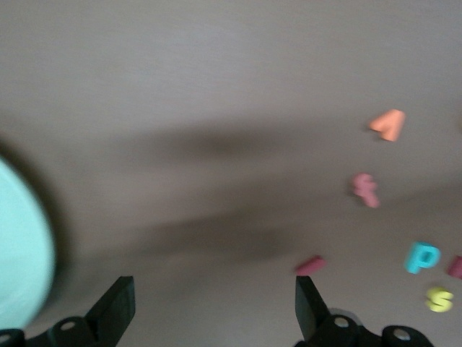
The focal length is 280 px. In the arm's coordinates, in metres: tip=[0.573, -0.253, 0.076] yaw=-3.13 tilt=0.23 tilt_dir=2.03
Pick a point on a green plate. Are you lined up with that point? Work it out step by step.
Green plate: pixel (26, 235)
Spot straight below the gripper: (211, 221)
Offset right in the picture ~ -0.143 m
Offset up in the picture ~ 0.006 m (as if seen from straight overhead; perspective puts the point's pixel below the landing spot)
Picture right, in the arm's axes = (cos(yaw), sin(yaw)) = (cos(-3.13), sin(-3.13)) = (-1.000, -0.012)
Picture up, in the arm's axes = (-sin(yaw), cos(yaw)) = (0.012, -1.000)
Move = offset right * picture right + offset up * picture up = -0.143 * (-1.000, -0.012) + 0.006 * (0.012, -1.000) = (0.143, -0.004) m
Goal = tip + move = (0.573, -0.253) + (0.143, -0.004) = (0.716, -0.257) m
Distance to move = sqrt(0.143**2 + (-0.004)**2) = 0.143 m
Lined up (within 0.02 m)? 0.143 >= 0.02, so no
